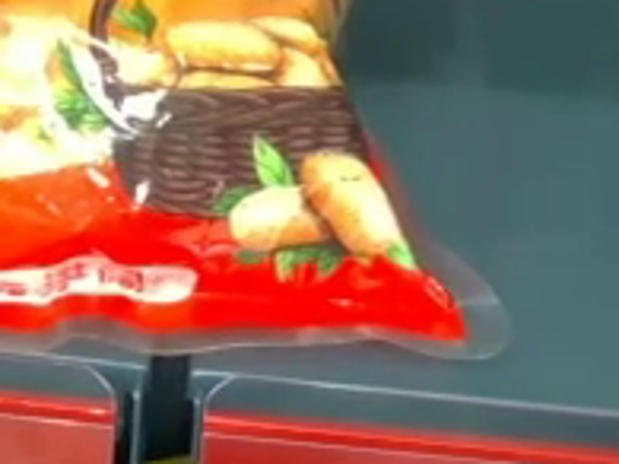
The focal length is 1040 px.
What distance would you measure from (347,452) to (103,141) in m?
0.09

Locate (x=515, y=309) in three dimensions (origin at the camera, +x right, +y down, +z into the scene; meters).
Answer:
(0.053, 0.021, 0.278)

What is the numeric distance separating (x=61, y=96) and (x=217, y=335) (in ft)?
0.22

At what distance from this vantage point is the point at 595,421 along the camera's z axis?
25.2 cm

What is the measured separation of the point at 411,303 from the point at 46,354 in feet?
0.29

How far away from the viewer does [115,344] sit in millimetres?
246

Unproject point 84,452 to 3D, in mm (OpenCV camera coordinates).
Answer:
(-55, 54, 244)

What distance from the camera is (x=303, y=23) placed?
254 mm

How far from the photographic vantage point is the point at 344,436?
0.795ft

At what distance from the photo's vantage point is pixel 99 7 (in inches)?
9.61

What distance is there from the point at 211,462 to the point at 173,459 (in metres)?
0.01

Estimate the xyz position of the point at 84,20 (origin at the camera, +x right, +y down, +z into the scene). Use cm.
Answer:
(-5.3, -4.9, 24.3)

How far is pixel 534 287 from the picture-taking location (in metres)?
0.28

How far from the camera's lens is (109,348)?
24.6cm

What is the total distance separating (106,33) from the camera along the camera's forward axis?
0.24 m

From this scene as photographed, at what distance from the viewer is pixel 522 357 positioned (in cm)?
26.4

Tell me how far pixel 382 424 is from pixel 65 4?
123 mm
